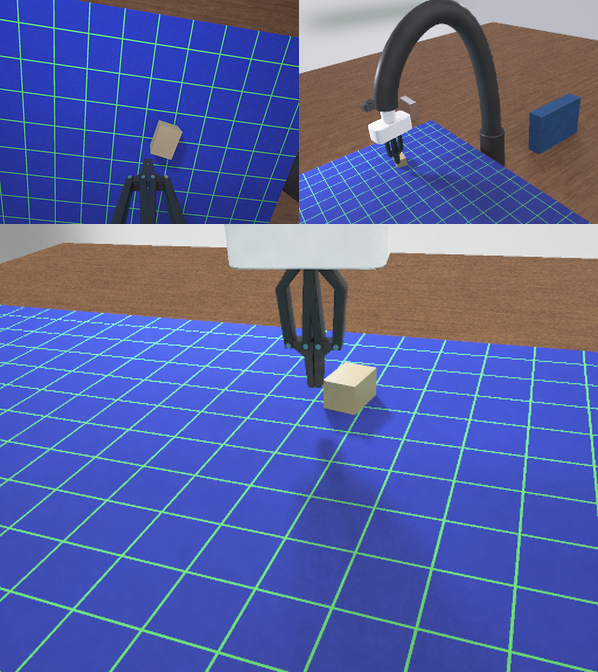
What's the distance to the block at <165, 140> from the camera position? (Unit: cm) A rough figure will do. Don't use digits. Seventeen centimetres
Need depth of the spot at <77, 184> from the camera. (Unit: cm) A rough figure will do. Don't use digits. Twenty-one centimetres
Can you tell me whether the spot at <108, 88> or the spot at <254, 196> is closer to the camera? The spot at <108, 88>
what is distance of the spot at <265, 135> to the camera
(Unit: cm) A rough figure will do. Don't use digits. Twenty centimetres
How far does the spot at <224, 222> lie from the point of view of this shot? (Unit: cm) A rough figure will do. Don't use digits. Twenty-three centimetres
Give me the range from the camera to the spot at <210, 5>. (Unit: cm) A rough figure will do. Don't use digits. Ninety-nine centimetres
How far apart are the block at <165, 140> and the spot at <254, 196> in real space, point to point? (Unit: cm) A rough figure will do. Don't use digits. Twenty-two centimetres
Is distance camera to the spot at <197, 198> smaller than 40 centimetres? Yep
